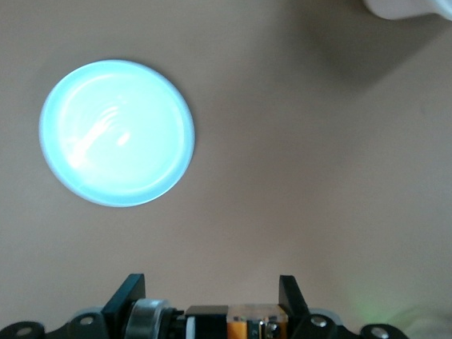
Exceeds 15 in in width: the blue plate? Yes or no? no
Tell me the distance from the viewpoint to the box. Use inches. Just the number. 12.7
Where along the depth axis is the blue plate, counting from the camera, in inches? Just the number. 15.8
